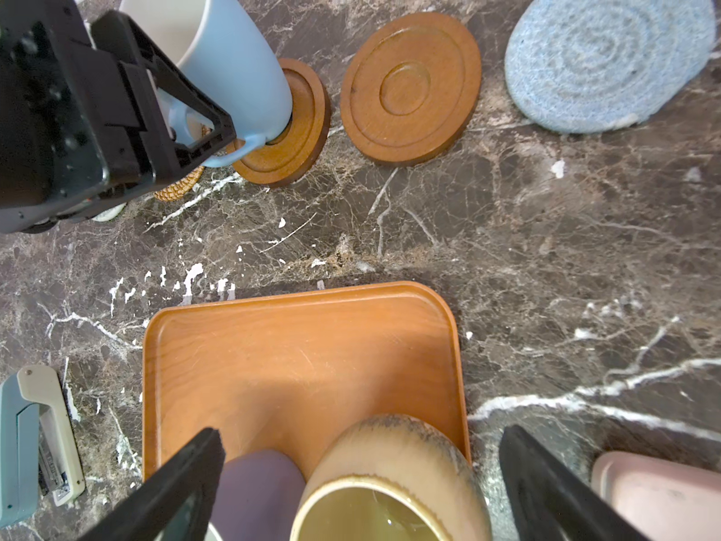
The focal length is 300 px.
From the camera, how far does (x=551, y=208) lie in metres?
0.20

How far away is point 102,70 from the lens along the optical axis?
116 millimetres

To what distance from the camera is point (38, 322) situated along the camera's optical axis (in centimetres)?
40.4

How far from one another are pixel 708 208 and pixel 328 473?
0.25m

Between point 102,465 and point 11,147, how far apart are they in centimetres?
37.3

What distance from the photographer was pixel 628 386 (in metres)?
0.18

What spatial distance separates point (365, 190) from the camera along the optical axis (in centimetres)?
25.0

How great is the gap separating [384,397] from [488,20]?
0.895 feet

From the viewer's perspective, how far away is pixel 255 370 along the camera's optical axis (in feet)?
0.89

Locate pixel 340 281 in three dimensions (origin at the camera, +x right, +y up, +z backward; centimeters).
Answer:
(-1.7, -0.9, -25.2)

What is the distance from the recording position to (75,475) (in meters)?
0.34

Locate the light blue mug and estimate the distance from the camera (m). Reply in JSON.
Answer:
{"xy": [238, 70], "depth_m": 0.201}

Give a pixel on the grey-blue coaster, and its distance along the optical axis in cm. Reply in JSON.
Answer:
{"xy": [607, 66], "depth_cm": 19.0}

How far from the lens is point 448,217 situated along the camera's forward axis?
224mm

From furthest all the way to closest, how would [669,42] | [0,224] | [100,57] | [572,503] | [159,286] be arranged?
[159,286], [669,42], [0,224], [100,57], [572,503]

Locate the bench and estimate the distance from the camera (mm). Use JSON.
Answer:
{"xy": [585, 257], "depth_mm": 193}

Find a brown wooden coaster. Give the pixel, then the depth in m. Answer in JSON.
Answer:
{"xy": [298, 145], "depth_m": 0.264}

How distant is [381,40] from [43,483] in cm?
53.6

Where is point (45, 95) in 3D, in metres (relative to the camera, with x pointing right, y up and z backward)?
(-0.119, 0.062, -0.114)

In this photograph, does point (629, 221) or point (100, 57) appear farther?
point (629, 221)

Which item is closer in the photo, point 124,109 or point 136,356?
point 124,109
